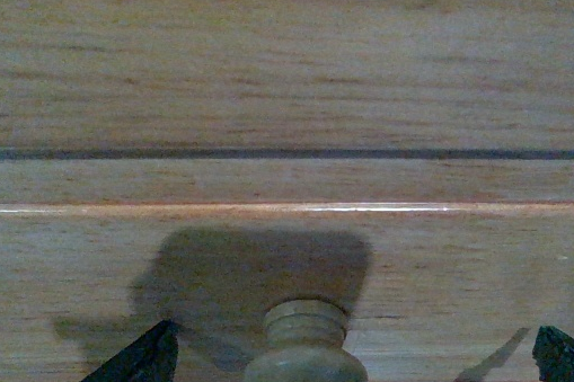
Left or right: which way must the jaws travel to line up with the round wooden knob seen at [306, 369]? left
